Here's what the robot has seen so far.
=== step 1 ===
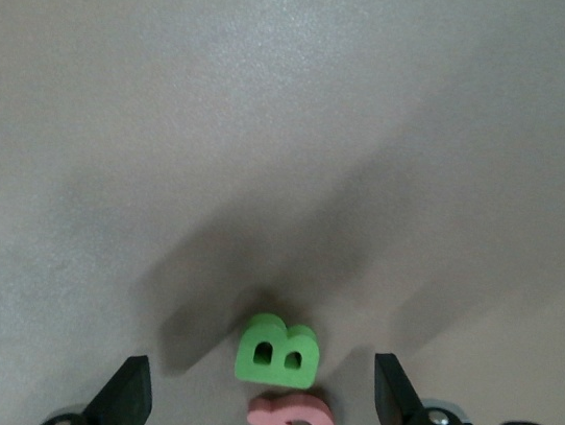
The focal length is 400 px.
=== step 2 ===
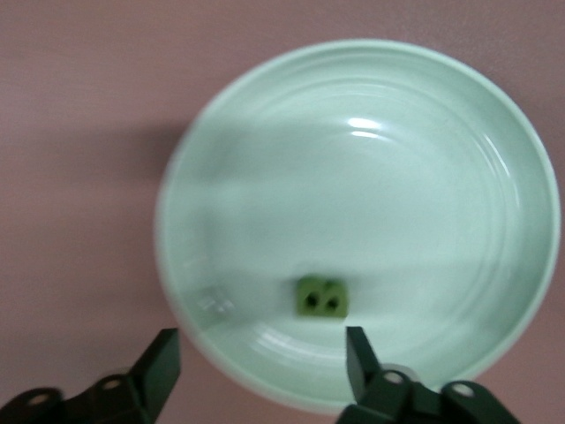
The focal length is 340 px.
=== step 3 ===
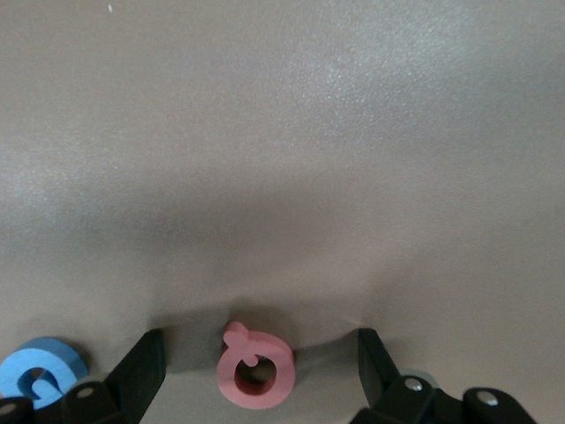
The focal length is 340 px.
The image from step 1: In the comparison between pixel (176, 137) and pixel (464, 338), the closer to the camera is pixel (176, 137).
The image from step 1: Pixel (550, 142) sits 15 cm from the camera.
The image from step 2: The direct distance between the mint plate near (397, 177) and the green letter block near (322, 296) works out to 8 cm.
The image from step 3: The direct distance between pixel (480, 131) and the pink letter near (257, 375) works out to 13 cm.
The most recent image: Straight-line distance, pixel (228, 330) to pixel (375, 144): 9 cm.
